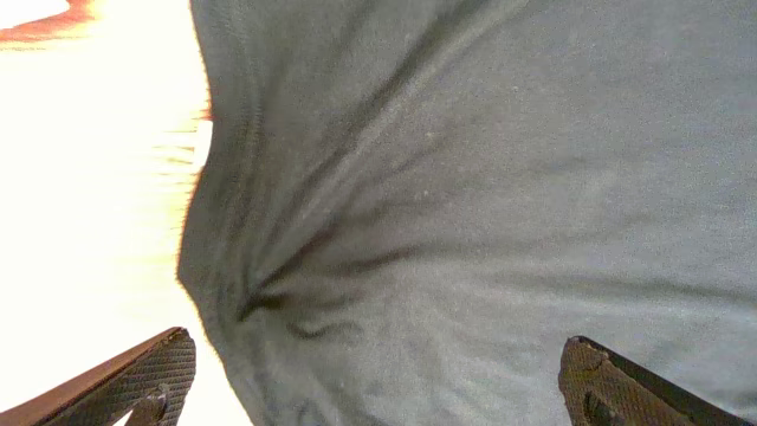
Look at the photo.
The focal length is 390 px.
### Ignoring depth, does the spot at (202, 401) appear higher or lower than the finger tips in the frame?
Lower

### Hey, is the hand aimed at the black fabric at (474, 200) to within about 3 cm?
No

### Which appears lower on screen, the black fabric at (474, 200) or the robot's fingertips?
The robot's fingertips

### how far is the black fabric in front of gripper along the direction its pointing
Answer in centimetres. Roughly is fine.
14 cm

